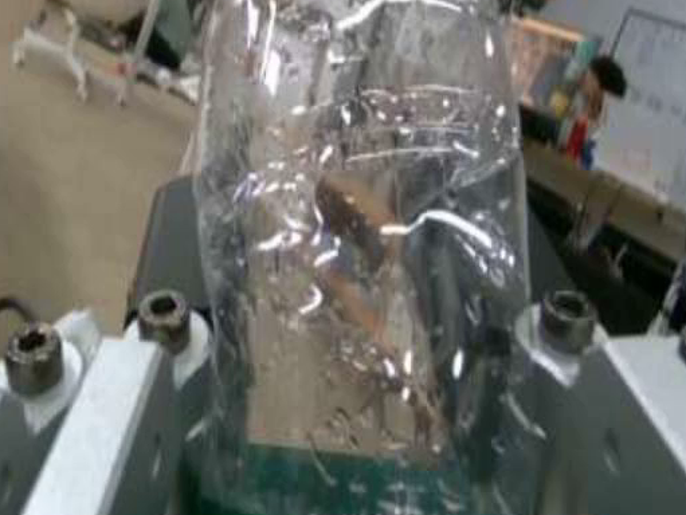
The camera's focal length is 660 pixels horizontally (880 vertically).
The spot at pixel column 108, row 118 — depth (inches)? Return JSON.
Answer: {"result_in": 123}
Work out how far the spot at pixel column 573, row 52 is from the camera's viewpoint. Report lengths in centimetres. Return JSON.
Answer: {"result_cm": 311}
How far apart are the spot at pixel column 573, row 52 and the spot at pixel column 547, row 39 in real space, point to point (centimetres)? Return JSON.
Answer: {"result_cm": 15}
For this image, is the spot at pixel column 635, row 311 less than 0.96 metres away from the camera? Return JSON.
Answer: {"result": false}
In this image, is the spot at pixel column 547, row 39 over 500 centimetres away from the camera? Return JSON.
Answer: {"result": false}
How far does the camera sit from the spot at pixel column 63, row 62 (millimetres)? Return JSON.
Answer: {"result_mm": 3499}
